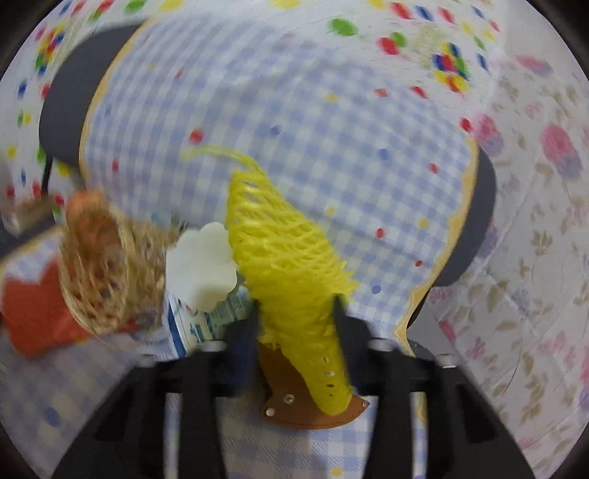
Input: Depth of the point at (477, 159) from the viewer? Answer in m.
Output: Around 0.253 m
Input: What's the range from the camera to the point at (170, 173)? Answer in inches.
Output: Around 8.9 in
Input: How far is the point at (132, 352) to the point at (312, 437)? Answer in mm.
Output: Around 168 mm
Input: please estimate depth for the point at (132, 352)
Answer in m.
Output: Around 0.139 m
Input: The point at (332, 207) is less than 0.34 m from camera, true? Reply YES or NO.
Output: YES
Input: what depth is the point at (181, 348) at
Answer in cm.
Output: Around 13.4 cm
